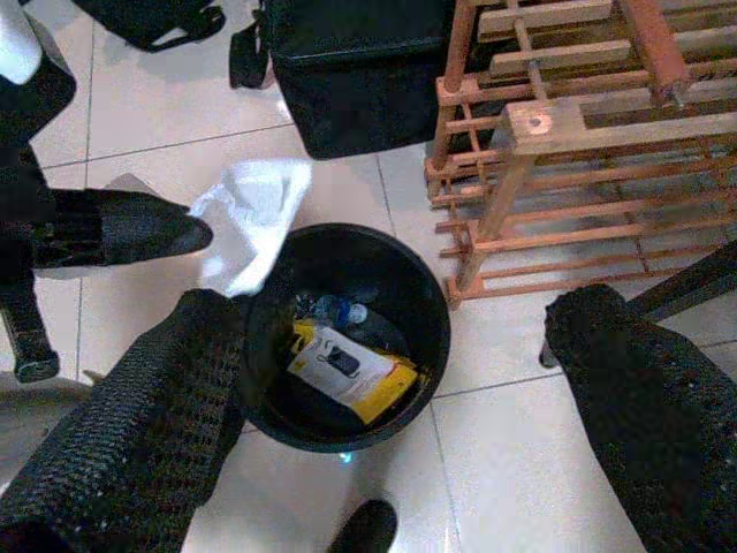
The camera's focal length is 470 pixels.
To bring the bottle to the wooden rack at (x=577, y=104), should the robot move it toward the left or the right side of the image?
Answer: Right.
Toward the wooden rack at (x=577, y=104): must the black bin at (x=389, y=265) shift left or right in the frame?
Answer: Right.
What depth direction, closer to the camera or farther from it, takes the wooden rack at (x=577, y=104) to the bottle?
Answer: Farther.
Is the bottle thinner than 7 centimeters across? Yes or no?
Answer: Yes.
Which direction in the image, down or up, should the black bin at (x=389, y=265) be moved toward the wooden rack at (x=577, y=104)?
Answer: Up.
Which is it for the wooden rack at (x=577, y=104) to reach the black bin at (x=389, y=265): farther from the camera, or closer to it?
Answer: Farther.
